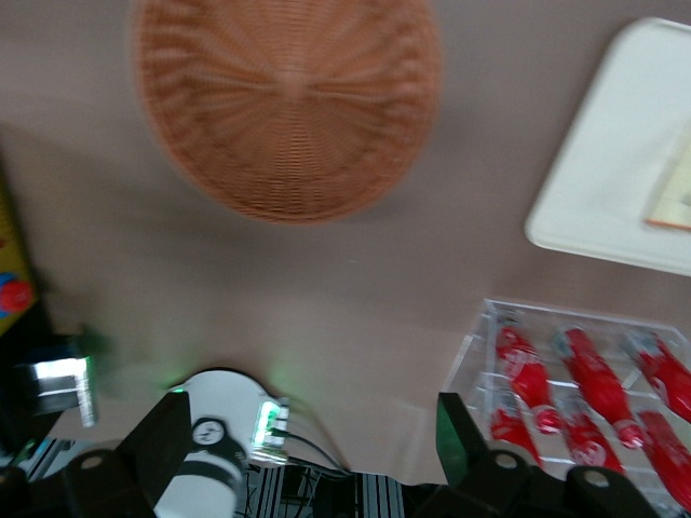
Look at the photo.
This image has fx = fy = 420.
I need the approach-axis distance from the fingertips to the basket at (286,103). Answer in m.
=> 0.327 m
What's the left-right and up-down distance between where the gripper is pointing and the basket at (286,103)? Answer in m.
=> left by 0.053 m and up by 0.177 m
